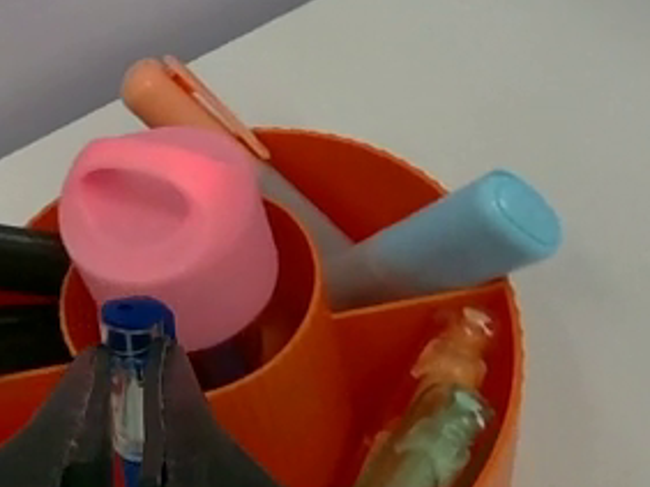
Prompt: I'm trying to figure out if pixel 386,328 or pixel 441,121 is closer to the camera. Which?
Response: pixel 386,328

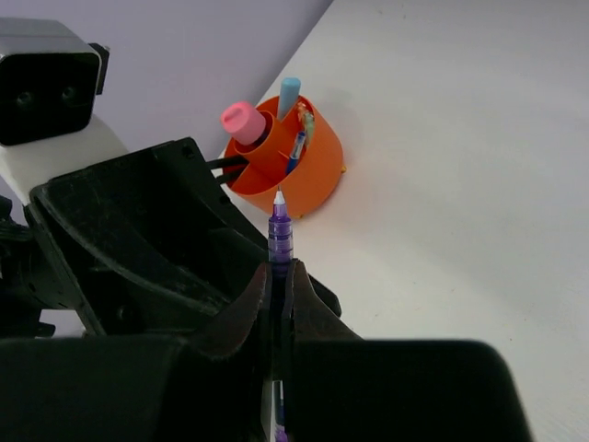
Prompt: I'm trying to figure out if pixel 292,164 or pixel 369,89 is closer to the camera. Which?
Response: pixel 292,164

